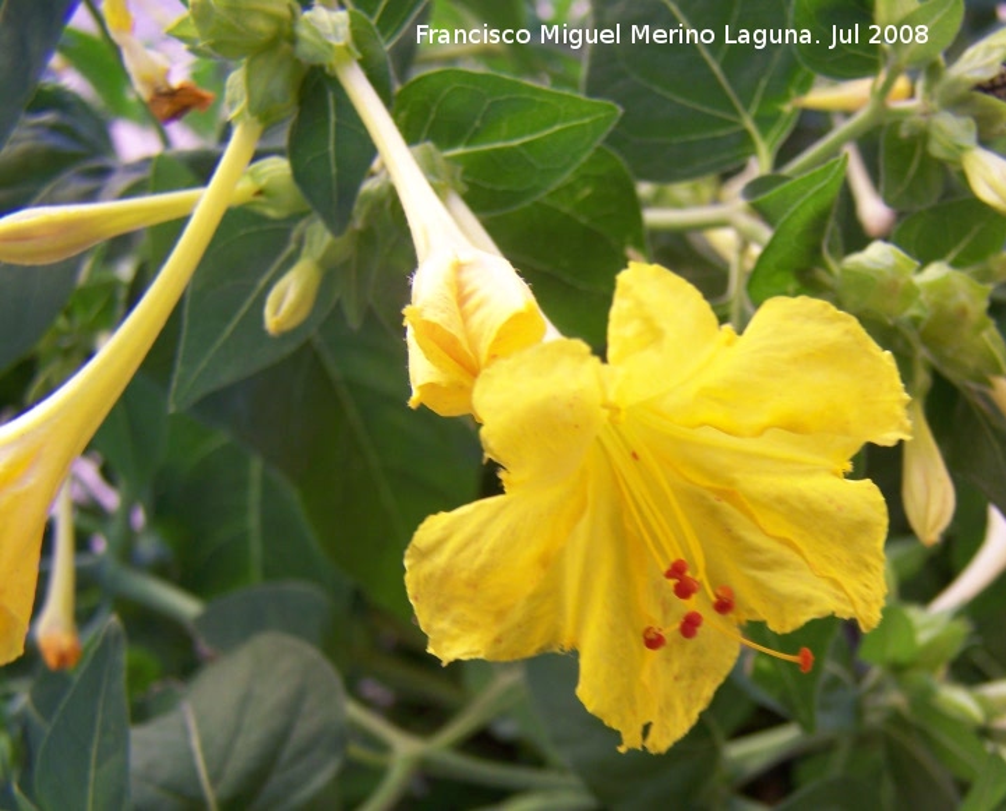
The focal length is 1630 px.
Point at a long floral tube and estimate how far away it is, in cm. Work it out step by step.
Pixel: (445, 275)
Opposite edges: (345, 46), (470, 412)
Apparent size = √((470 − 345)² + (412 − 46)²) = 387 px
Real size ≈ 2.3 cm
Depth = focal length × real size ÷ apparent size = 1630 × 2.3 ÷ 387 = 9.7 cm
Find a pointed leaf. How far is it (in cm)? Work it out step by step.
Pixel: (335, 134)
Opposite edges: (318, 215), (360, 14)
Apparent size = √((360 − 318)² + (215 − 14)²) = 205 px
Real size ≈ 1.4 cm
Depth = focal length × real size ÷ apparent size = 1630 × 1.4 ÷ 205 = 11.1 cm
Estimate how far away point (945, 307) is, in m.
0.114
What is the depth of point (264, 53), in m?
0.112
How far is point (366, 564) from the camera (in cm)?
15.7
